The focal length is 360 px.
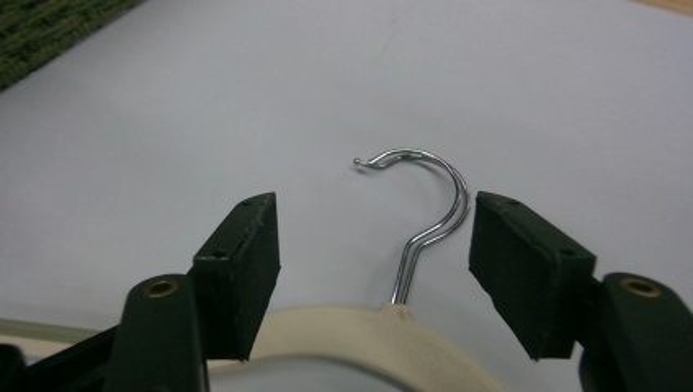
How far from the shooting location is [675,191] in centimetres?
16.5

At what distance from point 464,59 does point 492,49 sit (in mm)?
20

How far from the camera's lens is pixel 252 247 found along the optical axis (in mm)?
79

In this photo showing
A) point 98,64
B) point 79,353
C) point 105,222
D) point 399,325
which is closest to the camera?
point 79,353

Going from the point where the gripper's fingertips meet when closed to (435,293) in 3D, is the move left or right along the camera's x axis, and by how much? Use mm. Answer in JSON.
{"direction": "right", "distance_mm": 28}

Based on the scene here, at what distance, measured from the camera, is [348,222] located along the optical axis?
16.4 centimetres

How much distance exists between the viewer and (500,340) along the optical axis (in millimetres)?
136

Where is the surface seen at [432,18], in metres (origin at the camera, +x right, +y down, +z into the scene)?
(0.059, -0.120, 0.240)

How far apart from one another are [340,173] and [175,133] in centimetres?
9.7

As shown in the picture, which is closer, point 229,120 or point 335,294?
point 335,294

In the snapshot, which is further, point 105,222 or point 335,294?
point 105,222

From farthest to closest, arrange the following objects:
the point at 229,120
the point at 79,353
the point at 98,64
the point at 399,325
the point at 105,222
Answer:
1. the point at 98,64
2. the point at 229,120
3. the point at 105,222
4. the point at 399,325
5. the point at 79,353

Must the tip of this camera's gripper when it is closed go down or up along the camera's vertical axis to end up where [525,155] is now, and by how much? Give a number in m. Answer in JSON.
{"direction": "up", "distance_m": 0.027}

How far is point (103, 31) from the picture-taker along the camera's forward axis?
24.5cm

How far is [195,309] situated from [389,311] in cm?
9.5

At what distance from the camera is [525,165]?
6.95 inches

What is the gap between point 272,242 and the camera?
96 mm

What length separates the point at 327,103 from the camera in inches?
7.99

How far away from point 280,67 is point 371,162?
93 mm

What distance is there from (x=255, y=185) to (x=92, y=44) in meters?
0.171

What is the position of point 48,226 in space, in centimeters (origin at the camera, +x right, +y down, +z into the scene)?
(-14.3, 1.5, 16.9)

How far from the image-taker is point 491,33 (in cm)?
22.9

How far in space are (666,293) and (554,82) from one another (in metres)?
0.177

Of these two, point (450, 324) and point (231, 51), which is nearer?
point (450, 324)

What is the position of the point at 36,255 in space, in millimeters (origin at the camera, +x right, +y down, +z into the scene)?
(-142, 28, 162)

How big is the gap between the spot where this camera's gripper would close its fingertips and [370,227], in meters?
0.051

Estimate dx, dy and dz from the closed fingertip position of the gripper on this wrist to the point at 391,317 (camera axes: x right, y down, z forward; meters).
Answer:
(0.009, 0.041, 0.026)
